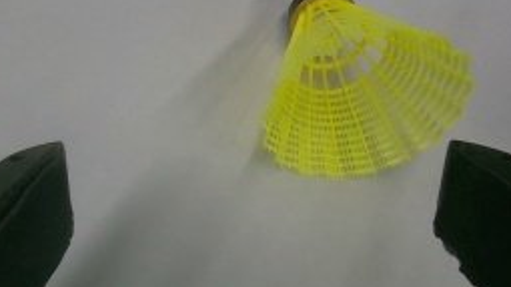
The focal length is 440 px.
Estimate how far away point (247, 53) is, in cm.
18.1
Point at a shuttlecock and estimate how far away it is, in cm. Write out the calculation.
Location: (361, 85)
Endpoints: (282, 63), (437, 138)
Apparent size = sqrt((437 - 282)^2 + (138 - 63)^2) = 172 px
Physical size ≈ 6.0 cm
Distance = focal length * physical size / apparent size = 440 * 6.0 / 172 = 15.3 cm
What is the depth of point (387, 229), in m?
0.160
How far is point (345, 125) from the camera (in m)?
0.166
